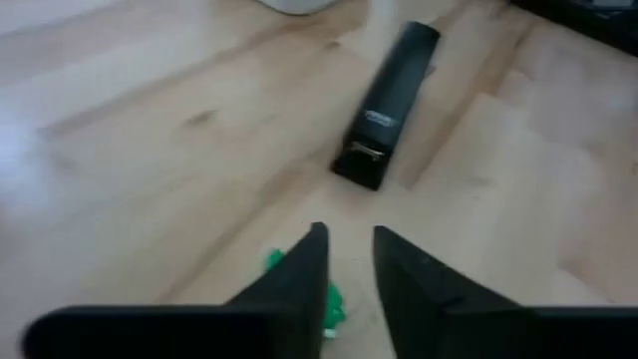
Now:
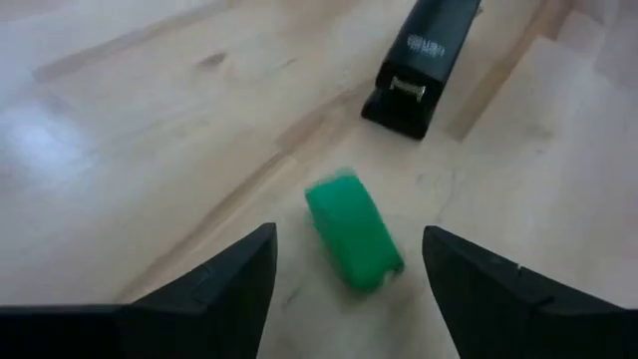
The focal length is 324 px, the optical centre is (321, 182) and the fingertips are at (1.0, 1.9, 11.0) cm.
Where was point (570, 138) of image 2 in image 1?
[504, 186]
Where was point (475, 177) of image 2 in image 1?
[421, 222]
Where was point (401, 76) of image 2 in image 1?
[359, 141]
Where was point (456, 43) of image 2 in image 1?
[403, 111]
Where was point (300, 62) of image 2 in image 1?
[278, 119]
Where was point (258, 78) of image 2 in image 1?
[242, 134]
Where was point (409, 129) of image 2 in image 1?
[367, 182]
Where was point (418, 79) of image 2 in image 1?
[372, 144]
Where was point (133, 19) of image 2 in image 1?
[128, 78]
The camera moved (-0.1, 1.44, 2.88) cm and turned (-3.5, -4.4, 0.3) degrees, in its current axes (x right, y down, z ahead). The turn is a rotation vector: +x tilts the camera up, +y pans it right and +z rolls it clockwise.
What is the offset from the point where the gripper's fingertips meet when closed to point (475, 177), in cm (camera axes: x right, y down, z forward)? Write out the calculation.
In image 1: (421, 222)
Lens distortion: small
Without the rotation = (421, 222) rotated by (3.5, 4.4, -0.3) degrees = (448, 202)
Shift in x = 448 − 475 = -27 px
Pixels from centre = 448 − 321 = 127 px
Depth = (focal length × move right − pixels from centre × move ahead) / shift = (324 × (-0.1) − 127 × 2.88) / (-27) = (-32.4 − 365.76) / (-27) = -398.16 / (-27) = 14.7 cm
Right of the camera = (x − centre x) × depth / focal length = (475 − 321) × 14.7 / 324 = 7.0 cm
Down from the camera = (y − centre y) × depth / focal length = (177 − 182) × 14.7 / 324 = -0.2 cm
From the fingertips = (right, down, depth) − fingertips = (7.0, -0.2, 14.7) − (1.0, 1.9, 11.0) = (6.0, -2.1, 3.7) cm
Would closing now pinch that exact spot? no
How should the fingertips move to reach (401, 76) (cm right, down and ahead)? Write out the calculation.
In image 1: (359, 141)
Lens distortion: small
Without the rotation = (359, 141) rotated by (3.5, 4.4, -0.3) degrees = (385, 120)
Shift in y = 120 − 76 = 44 px
Pixels from centre = 120 − 182 = -62 px
Depth = (focal length × move down − pixels from centre × move ahead) / shift = (324 × 1.44 − (-62) × 2.88) / 44 = (466.56 − (-178.56)) / 44 = 645.12 / 44 = 14.7 cm
Right of the camera = (x − centre x) × depth / focal length = (401 − 321) × 14.7 / 324 = 3.6 cm
Down from the camera = (y − centre y) × depth / focal length = (76 − 182) × 14.7 / 324 = -4.8 cm
From the fingertips = (right, down, depth) − fingertips = (3.6, -4.8, 14.7) − (1.0, 1.9, 11.0) = (2.6, -6.7, 3.7) cm
Would closing now pinch that exact spot? no
